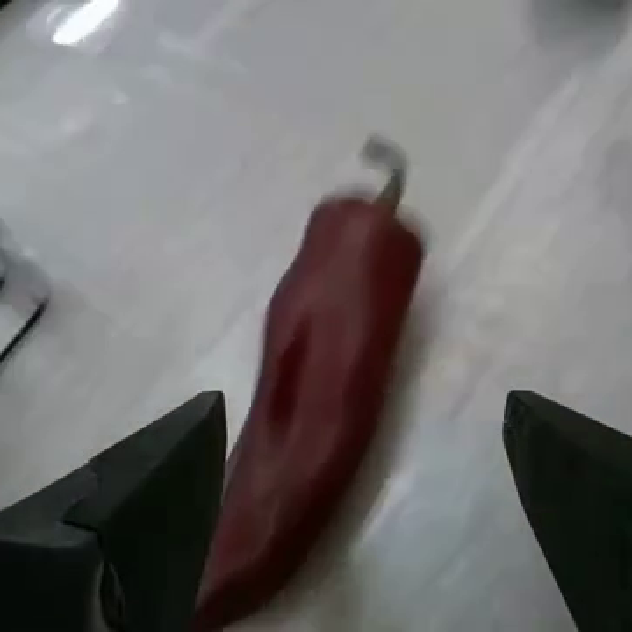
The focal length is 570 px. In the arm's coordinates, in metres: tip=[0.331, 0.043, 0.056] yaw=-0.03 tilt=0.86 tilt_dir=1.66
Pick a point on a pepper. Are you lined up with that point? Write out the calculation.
Pepper: pixel (325, 376)
Spot straight below the gripper: (380, 494)
Offset right in the image ≈ -0.012 m
Offset up in the image ≈ 0.024 m
Image right, in the arm's axes = (cos(yaw), sin(yaw)) = (cos(-0.03), sin(-0.03)) = (1.000, -0.030)
Image up, in the arm's axes = (-sin(yaw), cos(yaw)) = (0.030, 1.000)
Move = offset right × image right + offset up × image up = -0.012 × (1.000, -0.030) + 0.024 × (0.030, 1.000) = (-0.011, 0.024) m
Goal = tip + move = (0.331, 0.043) + (-0.011, 0.024) = (0.320, 0.067) m
Length of the move = √((-0.011)² + 0.024²) = 0.026 m
Lined up (within 0.02 m)? 0.026 ≥ 0.02, so no
